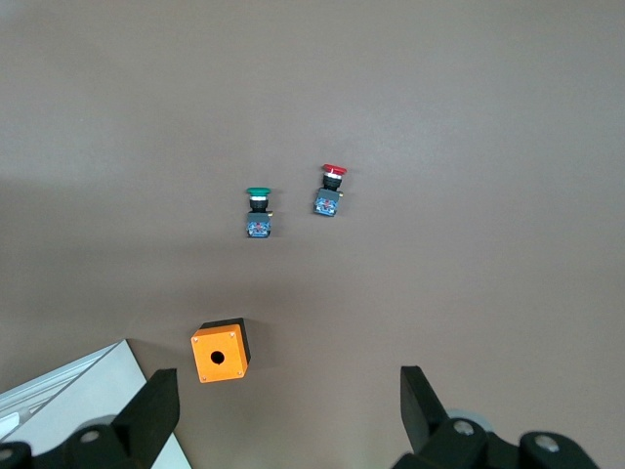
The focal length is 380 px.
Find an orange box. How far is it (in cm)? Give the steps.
Location: (220, 346)
Edges: (215, 322), (226, 379)
Apparent size = √((226 - 215)² + (379 - 322)²) = 58 px
Physical size ≈ 9.5 cm
Depth = focal length × physical size / apparent size = 380 × 9.5 / 58 = 62.2 cm
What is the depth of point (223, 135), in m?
0.607
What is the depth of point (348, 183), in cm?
61.4
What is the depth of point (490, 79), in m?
0.586
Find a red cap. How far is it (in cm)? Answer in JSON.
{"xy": [335, 170], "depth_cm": 59.3}
